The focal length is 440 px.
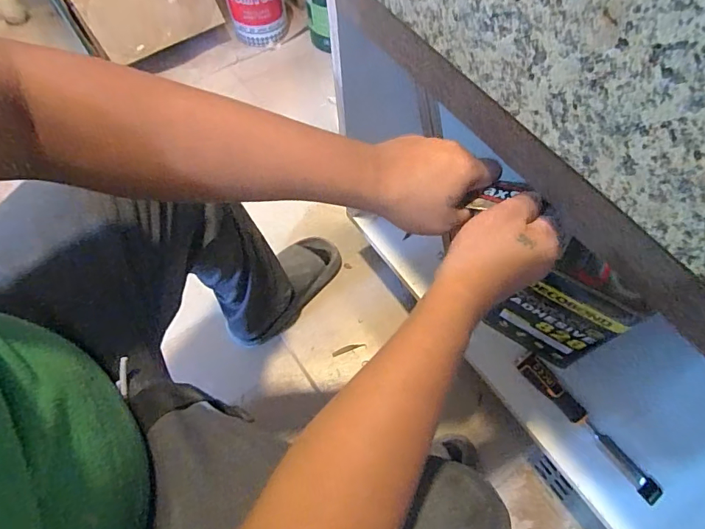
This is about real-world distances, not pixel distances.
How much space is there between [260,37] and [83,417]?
53.04 inches

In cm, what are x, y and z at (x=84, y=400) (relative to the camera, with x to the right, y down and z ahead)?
(-18.5, 9.6, 31.7)

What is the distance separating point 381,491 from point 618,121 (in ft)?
0.84

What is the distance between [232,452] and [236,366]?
0.57m

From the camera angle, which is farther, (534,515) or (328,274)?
(328,274)

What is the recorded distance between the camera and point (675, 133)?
0.21m

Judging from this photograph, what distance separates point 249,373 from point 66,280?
0.50m

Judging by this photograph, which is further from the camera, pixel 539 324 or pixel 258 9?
pixel 258 9

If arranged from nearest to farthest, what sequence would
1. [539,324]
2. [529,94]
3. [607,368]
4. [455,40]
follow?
[529,94]
[455,40]
[539,324]
[607,368]

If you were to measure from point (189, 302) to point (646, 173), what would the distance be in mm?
913

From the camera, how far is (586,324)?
1.849ft

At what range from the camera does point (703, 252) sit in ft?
0.76

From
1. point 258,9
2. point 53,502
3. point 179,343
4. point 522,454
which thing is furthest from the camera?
point 258,9

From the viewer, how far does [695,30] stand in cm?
18.4

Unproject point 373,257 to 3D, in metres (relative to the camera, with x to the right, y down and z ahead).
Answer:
(0.050, -0.014, 0.998)

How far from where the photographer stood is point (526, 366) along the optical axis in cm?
68.5

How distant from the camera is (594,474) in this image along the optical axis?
0.64 metres

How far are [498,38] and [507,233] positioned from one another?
13.0cm

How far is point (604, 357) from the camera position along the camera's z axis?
2.333 feet

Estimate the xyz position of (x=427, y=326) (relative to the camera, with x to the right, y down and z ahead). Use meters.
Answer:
(0.056, 0.046, 0.314)

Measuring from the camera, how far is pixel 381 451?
0.27 meters

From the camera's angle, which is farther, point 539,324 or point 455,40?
point 539,324

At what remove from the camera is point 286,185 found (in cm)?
34.6
